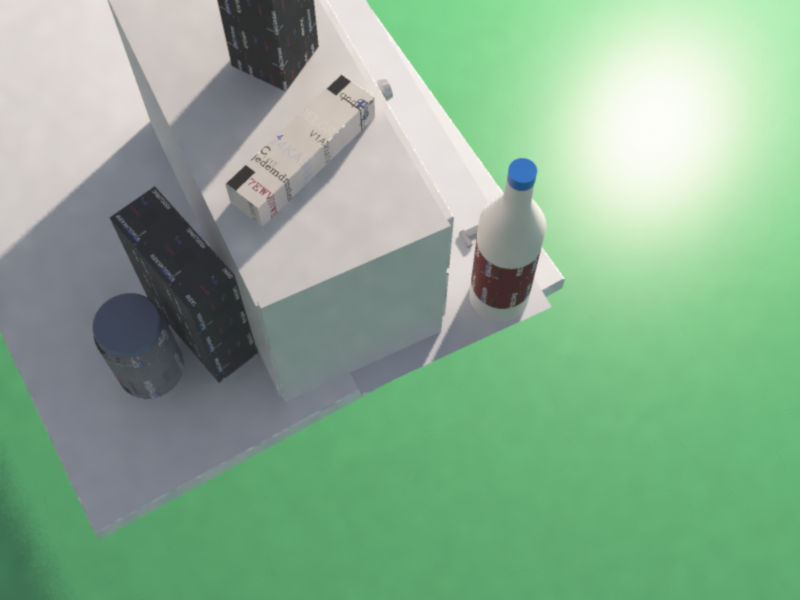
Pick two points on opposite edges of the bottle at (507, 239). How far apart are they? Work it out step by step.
Real span ≈ 7.2 cm
Endpoints: (477, 234), (541, 245)
Span in pixels = sqrt((541 - 477)^2 + (245 - 234)^2) = 65 px
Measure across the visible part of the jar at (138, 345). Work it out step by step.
Real span ≈ 7.9 cm
Endpoints: (106, 362), (170, 329)
Span in pixels = sqrt((170 - 106)^2 + (362 - 329)^2) = 72 px
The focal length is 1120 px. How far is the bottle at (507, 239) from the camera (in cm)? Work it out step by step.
Distance from the camera = focal length * real span / span in pixels = 1120 * 7.2 / 65 = 124.1 cm
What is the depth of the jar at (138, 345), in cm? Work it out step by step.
Distance from the camera = focal length * real span / span in pixels = 1120 * 7.9 / 72 = 122.9 cm
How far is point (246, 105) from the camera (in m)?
1.218
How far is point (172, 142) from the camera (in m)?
1.273
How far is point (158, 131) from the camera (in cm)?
144.6
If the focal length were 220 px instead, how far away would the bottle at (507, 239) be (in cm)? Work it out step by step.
Distance from the camera = focal length * real span / span in pixels = 220 * 7.2 / 65 = 24.4 cm
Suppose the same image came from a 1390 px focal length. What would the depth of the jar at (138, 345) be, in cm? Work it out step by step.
Distance from the camera = focal length * real span / span in pixels = 1390 * 7.9 / 72 = 152.5 cm
